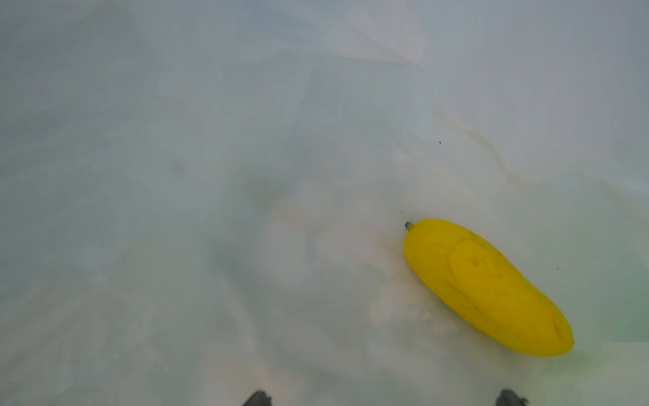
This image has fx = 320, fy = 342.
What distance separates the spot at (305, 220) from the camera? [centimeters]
23.4
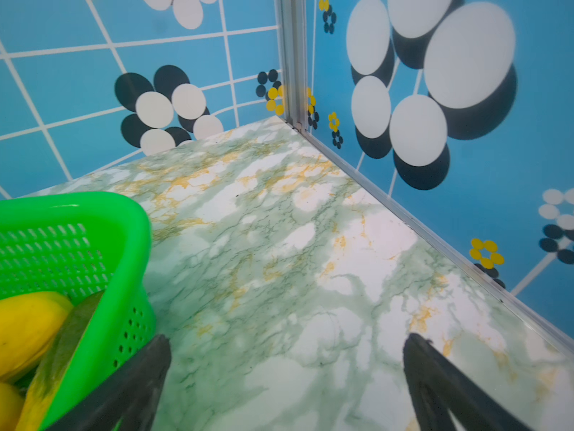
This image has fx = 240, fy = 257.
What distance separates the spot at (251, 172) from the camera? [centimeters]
33.8
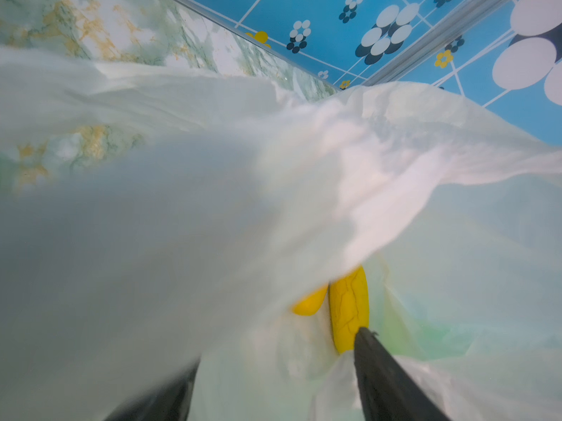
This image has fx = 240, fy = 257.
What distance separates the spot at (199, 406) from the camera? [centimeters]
19.7
